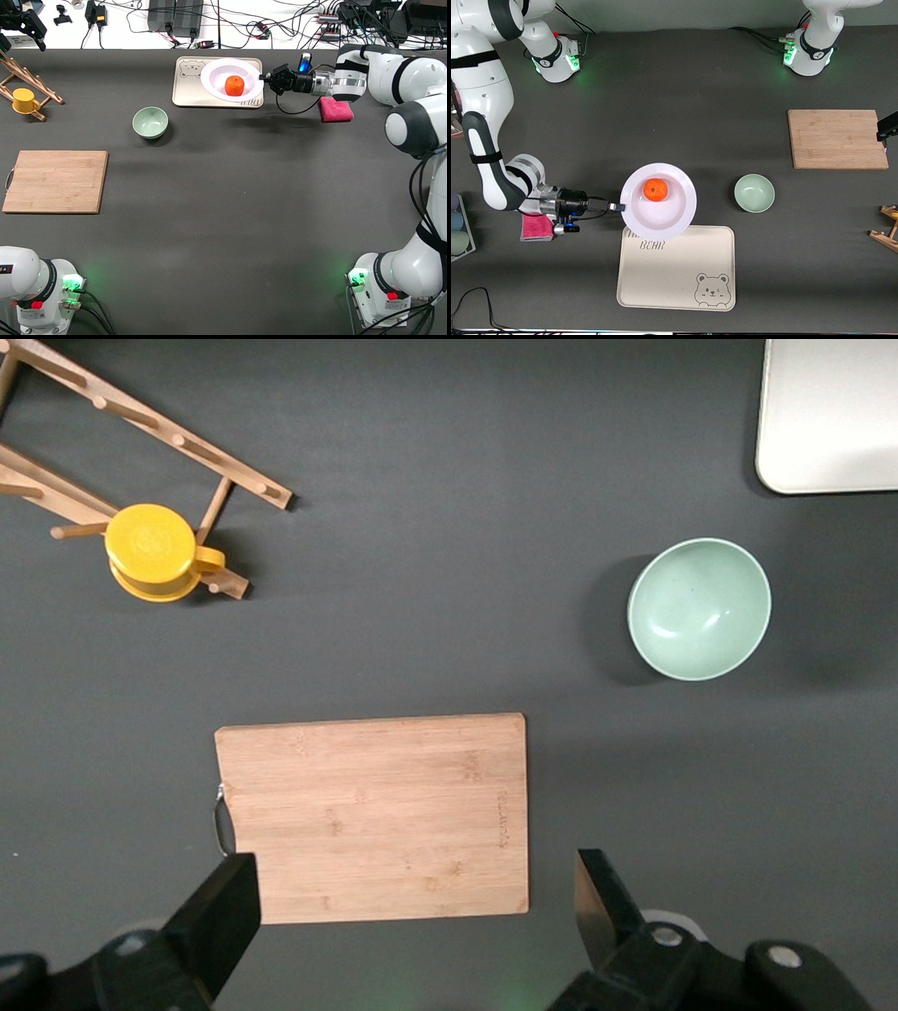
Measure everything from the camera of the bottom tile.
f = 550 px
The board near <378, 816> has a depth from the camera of 596 mm.
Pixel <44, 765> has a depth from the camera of 596 mm.
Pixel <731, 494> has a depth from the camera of 536 mm.
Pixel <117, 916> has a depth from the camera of 638 mm.
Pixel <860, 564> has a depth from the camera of 552 mm.
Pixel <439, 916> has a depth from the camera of 626 mm.
